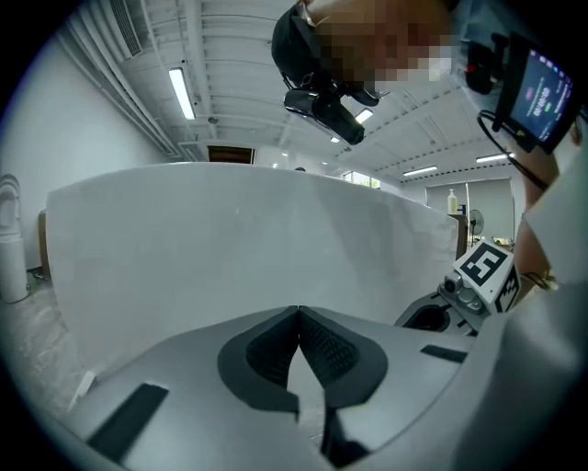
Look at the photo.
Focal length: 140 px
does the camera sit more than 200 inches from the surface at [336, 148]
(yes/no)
No
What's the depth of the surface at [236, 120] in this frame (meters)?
It's roughly 2.435 meters from the lens.
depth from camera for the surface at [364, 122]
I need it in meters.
It's about 2.301 meters away.
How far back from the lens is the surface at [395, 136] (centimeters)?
Maybe 245.9 centimeters.
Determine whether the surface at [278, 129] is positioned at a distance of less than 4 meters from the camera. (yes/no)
Yes
